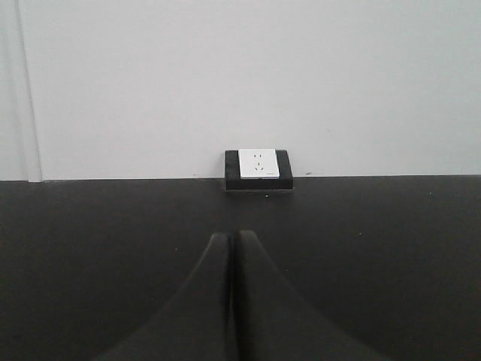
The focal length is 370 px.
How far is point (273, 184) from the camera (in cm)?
80.2
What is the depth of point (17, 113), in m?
0.817
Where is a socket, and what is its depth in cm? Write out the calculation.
Location: (259, 169)
Edges: (239, 164), (277, 163)
Size in pixels = √((277 - 239)² + (164 - 163)²) = 38 px
Real size ≈ 8.4 cm
Distance = focal length × real size / size in pixels = 370 × 8.4 / 38 = 81.8 cm
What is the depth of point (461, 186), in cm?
82.8
